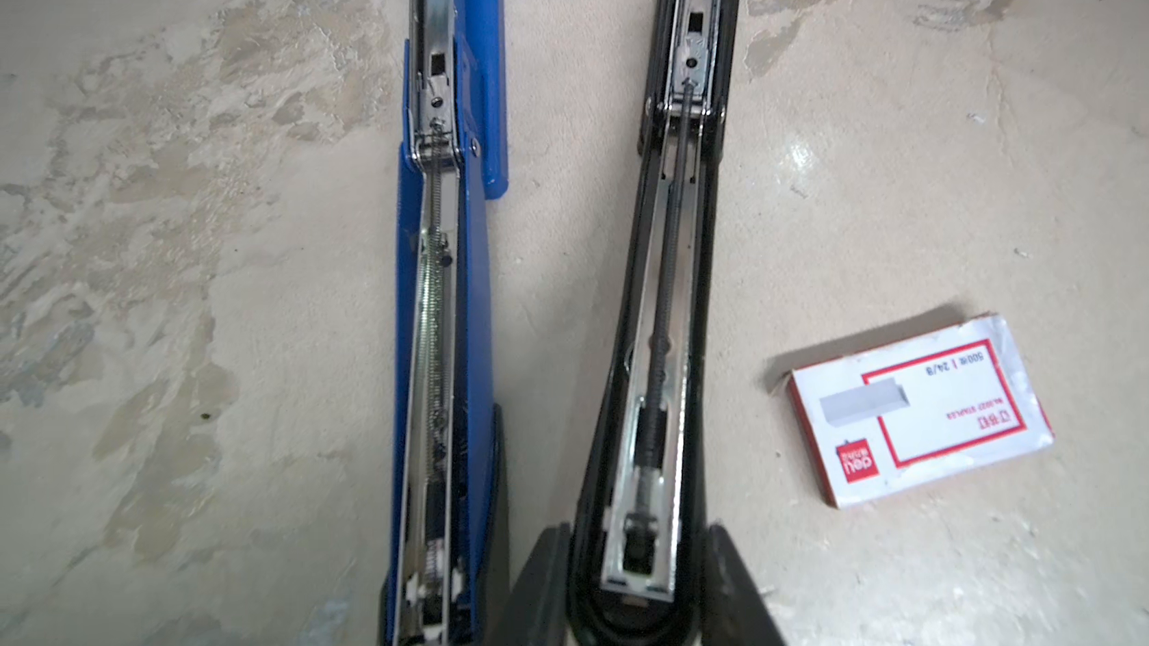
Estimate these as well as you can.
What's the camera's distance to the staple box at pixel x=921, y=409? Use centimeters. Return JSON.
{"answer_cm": 14.1}
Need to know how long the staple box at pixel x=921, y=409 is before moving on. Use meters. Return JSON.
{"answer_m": 0.072}
